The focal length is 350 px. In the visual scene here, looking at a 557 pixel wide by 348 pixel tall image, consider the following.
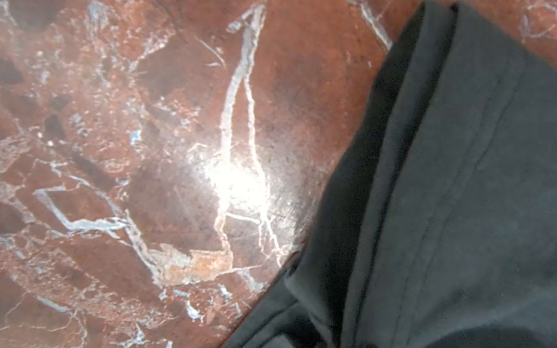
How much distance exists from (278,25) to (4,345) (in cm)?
18.8

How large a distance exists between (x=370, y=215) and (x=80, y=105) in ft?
0.345

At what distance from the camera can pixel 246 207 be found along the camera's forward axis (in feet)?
0.457

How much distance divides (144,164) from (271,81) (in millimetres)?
56

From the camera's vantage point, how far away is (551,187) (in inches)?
4.24

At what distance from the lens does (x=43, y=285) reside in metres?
0.173

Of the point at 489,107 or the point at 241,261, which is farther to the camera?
the point at 241,261

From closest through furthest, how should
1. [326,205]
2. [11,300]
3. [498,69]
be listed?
[498,69], [326,205], [11,300]

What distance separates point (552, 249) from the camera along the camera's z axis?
11.3 centimetres

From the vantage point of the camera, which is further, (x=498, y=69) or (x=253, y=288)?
(x=253, y=288)

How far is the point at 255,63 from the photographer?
11.8cm

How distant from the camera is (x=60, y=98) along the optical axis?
137mm

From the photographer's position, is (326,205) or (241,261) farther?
(241,261)

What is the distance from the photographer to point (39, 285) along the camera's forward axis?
173 mm

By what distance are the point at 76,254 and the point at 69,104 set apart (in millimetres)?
60

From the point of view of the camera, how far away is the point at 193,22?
11.7cm

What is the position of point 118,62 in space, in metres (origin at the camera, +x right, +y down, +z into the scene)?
(-0.050, -0.034, 0.127)

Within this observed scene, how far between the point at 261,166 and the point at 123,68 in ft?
0.175

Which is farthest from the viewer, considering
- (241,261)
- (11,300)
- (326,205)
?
(11,300)

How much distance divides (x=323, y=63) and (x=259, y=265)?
0.080 metres

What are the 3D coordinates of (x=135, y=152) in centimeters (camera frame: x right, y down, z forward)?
(-4.9, -0.7, 13.9)

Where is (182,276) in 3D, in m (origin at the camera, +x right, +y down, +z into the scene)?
(-0.038, 0.040, 0.158)

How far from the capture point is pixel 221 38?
0.117 metres
